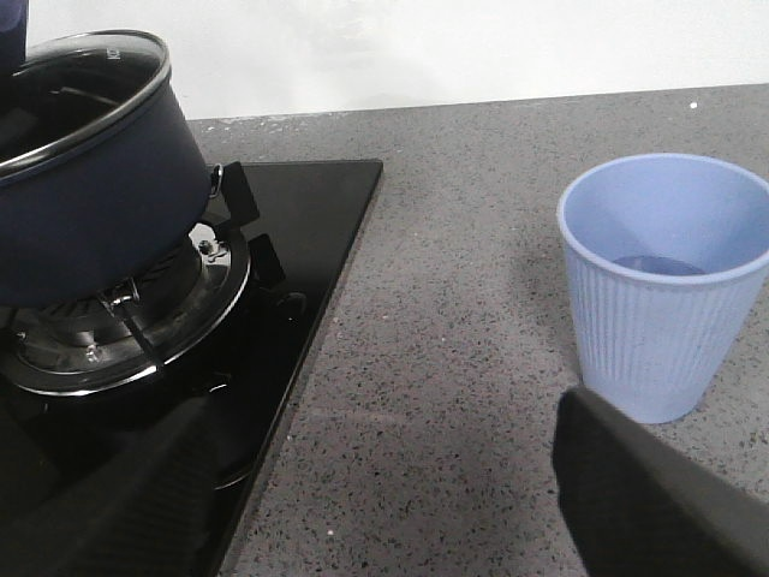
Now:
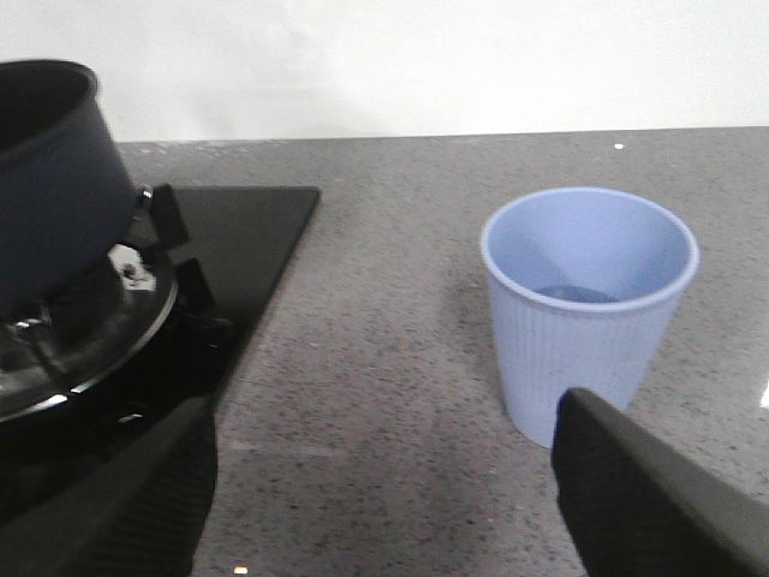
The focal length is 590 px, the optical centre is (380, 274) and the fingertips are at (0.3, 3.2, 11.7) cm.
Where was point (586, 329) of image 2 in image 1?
[669, 302]
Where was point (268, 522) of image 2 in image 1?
[353, 487]
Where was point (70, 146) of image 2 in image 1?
[144, 126]
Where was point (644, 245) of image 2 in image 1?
[732, 214]
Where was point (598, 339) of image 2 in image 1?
[682, 312]
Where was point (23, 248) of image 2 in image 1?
[112, 229]
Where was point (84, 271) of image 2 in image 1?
[166, 249]
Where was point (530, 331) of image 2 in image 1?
[609, 303]
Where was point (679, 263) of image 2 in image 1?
[767, 233]
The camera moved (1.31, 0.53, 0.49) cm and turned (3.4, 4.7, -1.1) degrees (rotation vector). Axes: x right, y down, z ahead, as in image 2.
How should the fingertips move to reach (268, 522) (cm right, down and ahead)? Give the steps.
Same point in image 1: (353, 487)
Lens distortion: small
Corrected for the turn = (353, 487) rotated by (-3.4, -4.7, 1.1) degrees = (298, 528)
Parallax in x = 298 - 268 = 30 px
Pixels from centre = 298 - 380 = -82 px
Depth = (focal length × move right - pixels from centre × move ahead) / parallax = (590 × 1.31 - (-82) × 0.49) / 30 = (772.9 - (-40.18)) / 30 = 813.08 / 30 = 27.1 cm
Right of the camera = (x - centre x) × depth / focal length = (268 - 380) × 27.1 / 590 = -5.1 cm
Down from the camera = (y - centre y) × depth / focal length = (522 - 274) × 27.1 / 590 = 11.4 cm
From the fingertips = (right, down, depth) - fingertips = (-5.1, 11.4, 27.1) - (0.3, 3.2, 11.7) = (-5.4, 8.2, 15.4) cm
Between the fingers? no
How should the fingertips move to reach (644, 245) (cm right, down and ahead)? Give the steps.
Same point in image 1: (732, 214)
Lens distortion: small
Corrected for the turn = (732, 214) rotated by (-3.4, -4.7, 1.1) degrees = (669, 257)
Parallax in x = 669 - 644 = 25 px
Pixels from centre = 669 - 380 = 289 px
Depth = (focal length × move right - pixels from centre × move ahead) / parallax = (590 × 1.31 - 289 × 0.49) / 25 = (772.9 - 141.61) / 25 = 631.29 / 25 = 25.3 cm
Right of the camera = (x - centre x) × depth / focal length = (644 - 380) × 25.3 / 590 = 11.3 cm
Down from the camera = (y - centre y) × depth / focal length = (245 - 274) × 25.3 / 590 = -1.2 cm
From the fingertips = (right, down, depth) - fingertips = (11.3, -1.2, 25.3) - (0.3, 3.2, 11.7) = (11.0, -4.4, 13.6) cm
Between the fingers? no
